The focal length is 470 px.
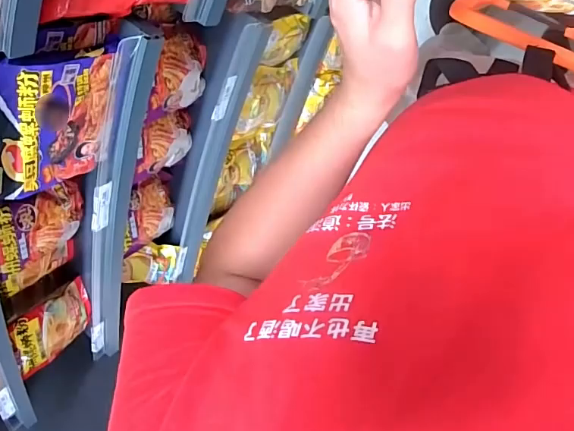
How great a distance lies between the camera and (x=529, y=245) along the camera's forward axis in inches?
9.66

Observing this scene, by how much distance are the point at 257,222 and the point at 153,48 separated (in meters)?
0.367

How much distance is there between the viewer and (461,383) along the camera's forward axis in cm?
18.7

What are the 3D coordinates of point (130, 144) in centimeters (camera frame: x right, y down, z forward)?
(-25.8, -10.6, 72.0)

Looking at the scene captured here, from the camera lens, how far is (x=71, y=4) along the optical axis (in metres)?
0.502

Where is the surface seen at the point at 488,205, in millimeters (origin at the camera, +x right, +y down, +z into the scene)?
(132, -5, 286)

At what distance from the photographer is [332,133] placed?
363mm

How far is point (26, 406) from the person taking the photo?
804mm

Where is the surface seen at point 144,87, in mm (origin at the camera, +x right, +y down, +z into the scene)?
(-222, -181, 661)

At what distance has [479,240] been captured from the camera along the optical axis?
26.3 centimetres

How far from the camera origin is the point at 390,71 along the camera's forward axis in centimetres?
30.5

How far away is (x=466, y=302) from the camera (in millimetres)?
224

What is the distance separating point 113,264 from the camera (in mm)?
883
